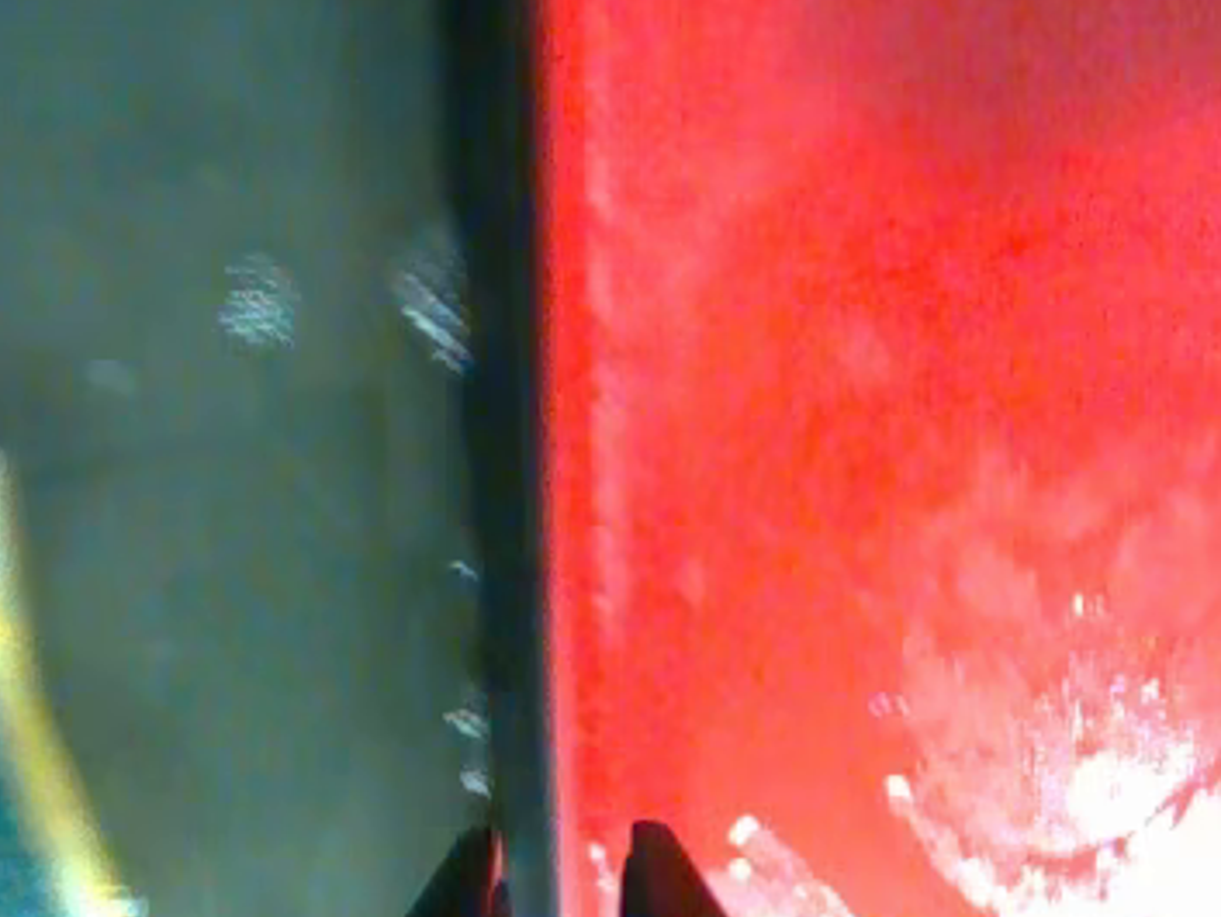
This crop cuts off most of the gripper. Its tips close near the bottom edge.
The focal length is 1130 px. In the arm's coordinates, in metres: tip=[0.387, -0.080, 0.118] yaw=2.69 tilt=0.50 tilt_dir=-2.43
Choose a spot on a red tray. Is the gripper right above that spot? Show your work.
Red tray: pixel (1025, 382)
Going straight down, the gripper lands at: (432, 658)
Offset right in the picture ~ 0.127 m
Offset up in the picture ~ 0.057 m
Picture right, in the arm's axes = (cos(yaw), sin(yaw)) = (cos(2.69), sin(2.69)) = (-0.900, 0.436)
Picture up, in the arm's axes = (-sin(yaw), cos(yaw)) = (-0.436, -0.900)
Move = offset right * picture right + offset up * picture up = 0.127 * (-0.900, 0.436) + 0.057 * (-0.436, -0.900) = (-0.139, 0.004) m
Goal = tip + move = (0.387, -0.080) + (-0.139, 0.004) = (0.248, -0.076) m
Distance to move = sqrt((-0.139)**2 + 0.004**2) = 0.139 m
Lined up (within 0.02 m)? 0.139 >= 0.02, so no
